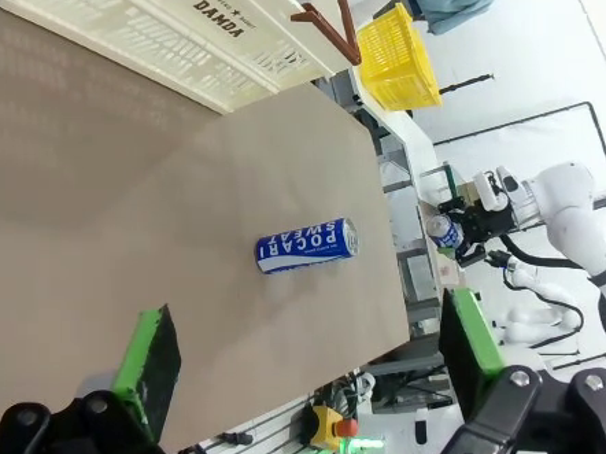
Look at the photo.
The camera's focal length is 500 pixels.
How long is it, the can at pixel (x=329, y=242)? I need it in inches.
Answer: around 5.4 in
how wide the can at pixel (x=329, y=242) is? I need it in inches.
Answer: around 2.0 in
